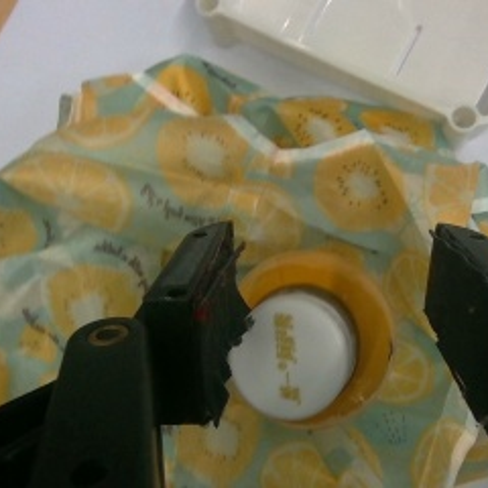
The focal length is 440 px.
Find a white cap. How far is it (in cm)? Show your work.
Position in the image: (293, 354)
Endpoints: (264, 414), (325, 297)
Span in pixels = sqrt((325 - 264)^2 + (414 - 297)^2) = 132 px
True span ≈ 3.4 cm
Depth = focal length * true span / span in pixels = 440 * 3.4 / 132 = 11.3 cm
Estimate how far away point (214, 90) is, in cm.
23.1
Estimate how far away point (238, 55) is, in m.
0.292
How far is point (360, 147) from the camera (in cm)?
20.5
